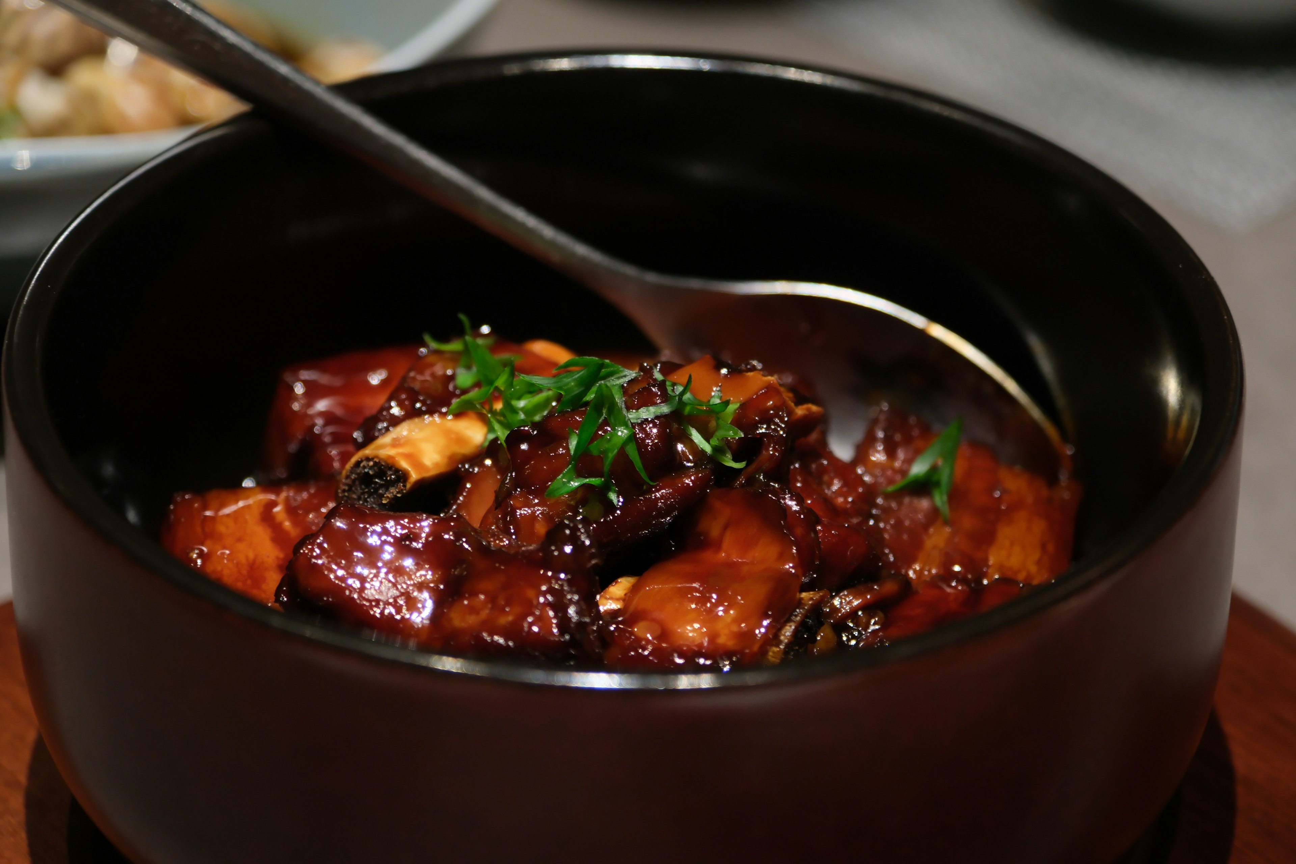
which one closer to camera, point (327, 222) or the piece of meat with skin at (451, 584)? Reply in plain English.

Out of point (327, 222) and the piece of meat with skin at (451, 584), closest to the camera is the piece of meat with skin at (451, 584).

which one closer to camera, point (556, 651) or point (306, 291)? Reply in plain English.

Out of point (556, 651) and point (306, 291), closest to the camera is point (556, 651).

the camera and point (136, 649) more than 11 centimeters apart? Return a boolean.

True

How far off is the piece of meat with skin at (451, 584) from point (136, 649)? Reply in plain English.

The 3D distance between point (136, 649) and the piece of meat with skin at (451, 584) comes to 4.4 centimeters.

